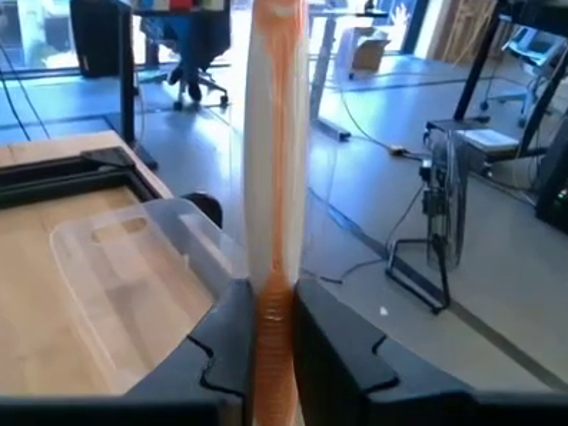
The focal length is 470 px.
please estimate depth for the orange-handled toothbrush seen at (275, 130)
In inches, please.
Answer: I'd say 4 inches.
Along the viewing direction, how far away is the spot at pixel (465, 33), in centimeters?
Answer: Approximately 546 centimeters.
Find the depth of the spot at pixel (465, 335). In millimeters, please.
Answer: 1766 millimeters from the camera.
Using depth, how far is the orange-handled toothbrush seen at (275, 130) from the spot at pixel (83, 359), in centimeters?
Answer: About 35 centimeters, straight-line.
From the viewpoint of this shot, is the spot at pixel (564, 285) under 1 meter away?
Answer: no
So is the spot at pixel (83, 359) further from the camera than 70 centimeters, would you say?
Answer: no
